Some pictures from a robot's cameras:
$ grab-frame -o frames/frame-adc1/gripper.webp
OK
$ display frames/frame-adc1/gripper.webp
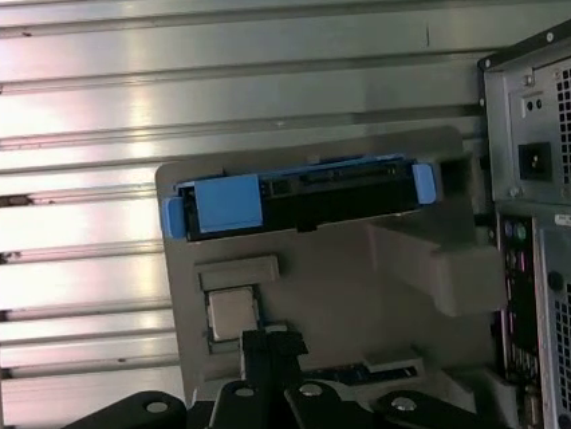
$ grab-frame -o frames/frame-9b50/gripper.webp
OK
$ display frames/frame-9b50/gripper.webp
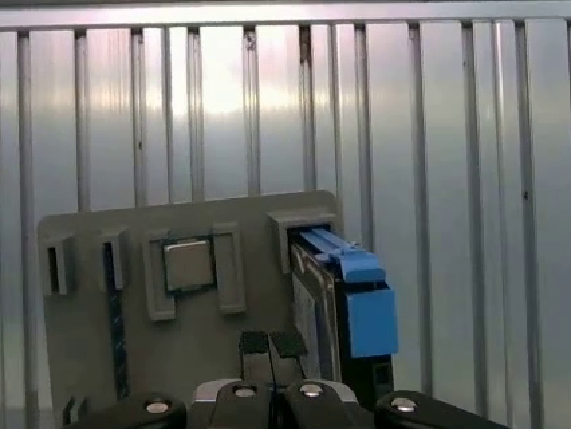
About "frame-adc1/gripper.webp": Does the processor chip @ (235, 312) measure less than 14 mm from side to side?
No
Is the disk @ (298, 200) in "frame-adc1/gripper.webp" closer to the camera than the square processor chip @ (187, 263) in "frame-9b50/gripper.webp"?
Yes
